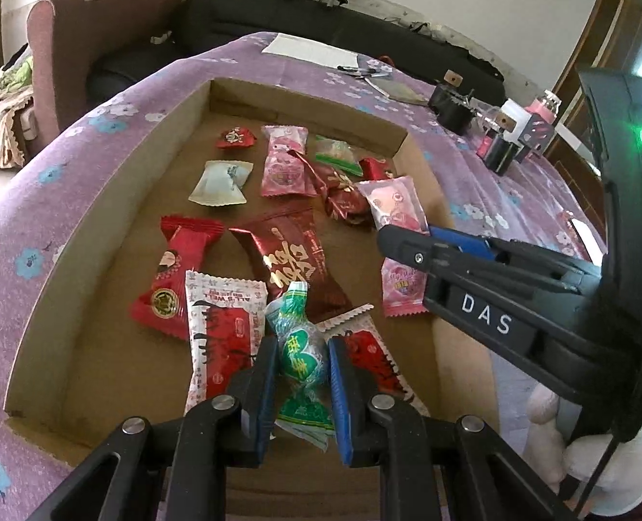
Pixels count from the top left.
(1) Which one is more in the foreground, point (x=298, y=56) or the cardboard tray at (x=89, y=222)?
Solution: Pretty sure it's the cardboard tray at (x=89, y=222).
(2) Tell me how far into the scene point (x=233, y=149) sits, measured from the camera. Give it in mm.
Solution: 219 mm.
(3) Okay, how far behind point (x=334, y=346) does point (x=380, y=223) sit in mm?
Solution: The gap is 68 mm.
(4) Is point (x=345, y=128) farther from the camera than point (x=315, y=70), or is it the other way around?
Solution: Point (x=315, y=70) is more distant.
